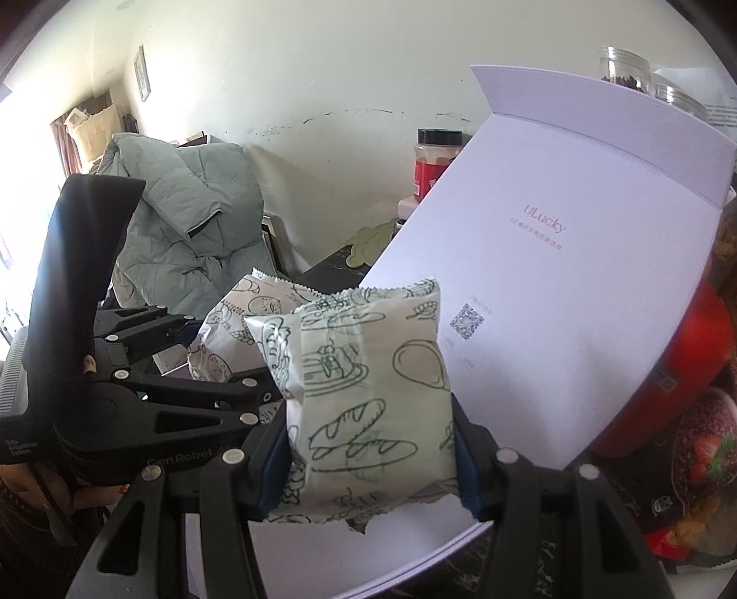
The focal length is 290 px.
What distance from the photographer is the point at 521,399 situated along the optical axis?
0.478 feet

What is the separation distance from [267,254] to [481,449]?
0.861 m

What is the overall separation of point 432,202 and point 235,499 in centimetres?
24.8

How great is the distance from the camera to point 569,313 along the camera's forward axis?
14.1cm

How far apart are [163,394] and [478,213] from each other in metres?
0.227

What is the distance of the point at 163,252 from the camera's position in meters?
0.601

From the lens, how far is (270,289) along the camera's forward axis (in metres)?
0.178

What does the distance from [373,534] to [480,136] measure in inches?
13.32

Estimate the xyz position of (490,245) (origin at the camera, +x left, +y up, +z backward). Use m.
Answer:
(-0.085, 0.039, -0.192)

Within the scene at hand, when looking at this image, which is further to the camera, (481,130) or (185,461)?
(481,130)

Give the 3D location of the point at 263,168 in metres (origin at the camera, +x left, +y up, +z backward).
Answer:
(0.291, 0.371, -0.730)

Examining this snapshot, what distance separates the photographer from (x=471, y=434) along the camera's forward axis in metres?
0.080

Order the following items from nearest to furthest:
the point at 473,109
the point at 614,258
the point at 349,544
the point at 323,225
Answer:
the point at 614,258 < the point at 349,544 < the point at 473,109 < the point at 323,225

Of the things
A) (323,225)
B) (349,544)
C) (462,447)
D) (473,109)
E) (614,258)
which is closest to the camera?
(462,447)

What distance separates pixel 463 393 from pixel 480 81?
10.36 inches

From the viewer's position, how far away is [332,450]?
0.258ft

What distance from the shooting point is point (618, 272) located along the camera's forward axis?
123 mm

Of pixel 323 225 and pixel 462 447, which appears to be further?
pixel 323 225

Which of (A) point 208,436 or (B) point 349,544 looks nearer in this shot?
(A) point 208,436

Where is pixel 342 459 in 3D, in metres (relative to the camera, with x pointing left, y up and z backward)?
(0.008, -0.047, -0.078)

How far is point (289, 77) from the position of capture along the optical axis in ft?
1.560

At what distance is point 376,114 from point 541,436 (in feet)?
1.595

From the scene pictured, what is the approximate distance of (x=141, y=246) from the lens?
54.0 centimetres
